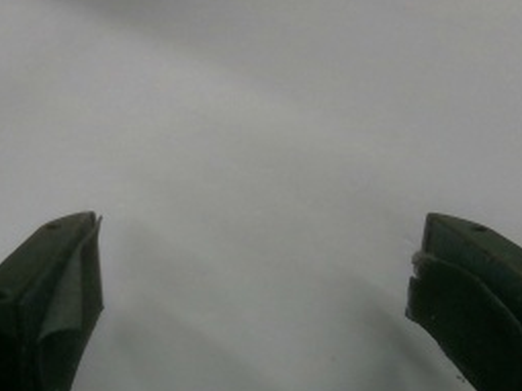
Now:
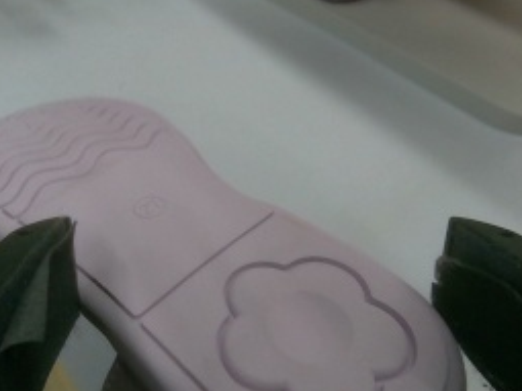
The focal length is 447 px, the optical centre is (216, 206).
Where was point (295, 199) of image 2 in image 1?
out of view
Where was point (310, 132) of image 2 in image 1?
out of view
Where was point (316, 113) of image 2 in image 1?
out of view
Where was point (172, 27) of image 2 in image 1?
out of view
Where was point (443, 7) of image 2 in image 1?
out of view
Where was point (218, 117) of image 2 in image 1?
out of view
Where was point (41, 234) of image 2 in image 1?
on the gripper
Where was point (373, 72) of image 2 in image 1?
out of view
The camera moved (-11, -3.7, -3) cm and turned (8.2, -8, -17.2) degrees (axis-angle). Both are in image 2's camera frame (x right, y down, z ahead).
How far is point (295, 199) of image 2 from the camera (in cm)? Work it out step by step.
Match in image 1: out of view, so can't triangulate
Depth by eye ≈ 20.0 cm
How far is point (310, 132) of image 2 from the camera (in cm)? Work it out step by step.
Match in image 1: out of view, so can't triangulate
Depth by eye ≈ 22.8 cm
